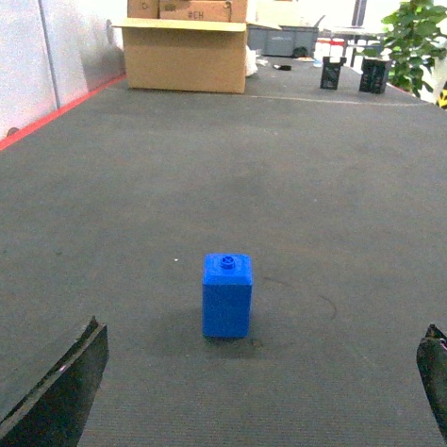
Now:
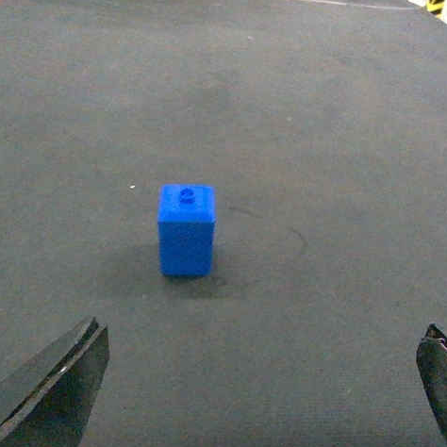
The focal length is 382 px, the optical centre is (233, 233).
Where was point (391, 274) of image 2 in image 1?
[421, 338]
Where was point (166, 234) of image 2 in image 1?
[208, 296]
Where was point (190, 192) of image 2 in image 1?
[231, 259]
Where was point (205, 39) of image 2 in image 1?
[237, 136]
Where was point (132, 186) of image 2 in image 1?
[176, 259]
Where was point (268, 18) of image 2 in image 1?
[292, 117]
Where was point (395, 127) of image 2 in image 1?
[415, 206]
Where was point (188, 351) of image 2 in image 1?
[228, 406]
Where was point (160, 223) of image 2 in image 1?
[204, 286]
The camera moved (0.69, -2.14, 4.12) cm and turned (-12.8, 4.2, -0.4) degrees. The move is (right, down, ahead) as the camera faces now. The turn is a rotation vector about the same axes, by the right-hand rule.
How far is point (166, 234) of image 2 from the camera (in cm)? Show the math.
Match in image 1: (208, 296)
Lens distortion: small
Without the rotation = (208, 296) rotated by (12.8, -4.2, 0.4) degrees = (180, 210)
Shift in y = 210 - 234 = -24 px
Pixels from centre = 210 - 233 = -23 px
Depth = (focal length * move down - pixels from centre * move ahead) / shift = (382 * (-2.14) - (-23) * 4.12) / (-24) = (-817.48 - (-94.76)) / (-24) = -722.72 / (-24) = 30.1 cm
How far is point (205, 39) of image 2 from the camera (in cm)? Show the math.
Match in image 1: (237, 136)
Lens distortion: small
Without the rotation = (237, 136) rotated by (12.8, -4.2, 0.4) degrees = (209, 38)
Shift in x = 209 - 205 = 4 px, too small to triangulate
Depth ~ 85.5 cm
